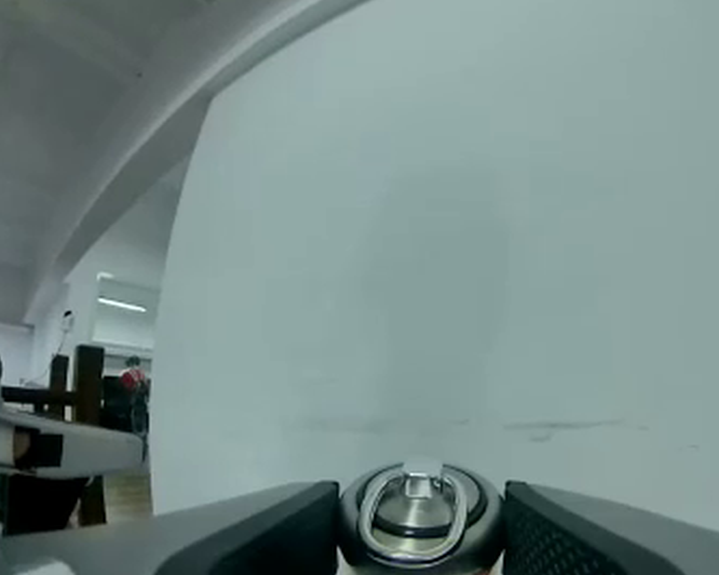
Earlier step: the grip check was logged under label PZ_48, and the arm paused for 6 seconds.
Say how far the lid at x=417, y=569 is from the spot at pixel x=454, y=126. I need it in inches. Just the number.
22.5
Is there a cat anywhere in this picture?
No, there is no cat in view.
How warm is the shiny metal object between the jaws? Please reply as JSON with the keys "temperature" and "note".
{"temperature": null, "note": "The photo can't show how warm it is."}
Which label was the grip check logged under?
The grip check was logged under label PZ_48.
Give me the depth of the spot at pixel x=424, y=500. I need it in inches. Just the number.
2.9
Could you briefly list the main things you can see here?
Metal object with a ring, gripper jaws, pale wall, dark wooden posts
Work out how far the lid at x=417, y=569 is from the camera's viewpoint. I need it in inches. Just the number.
2.5
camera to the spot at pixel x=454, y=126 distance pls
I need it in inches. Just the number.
19.7
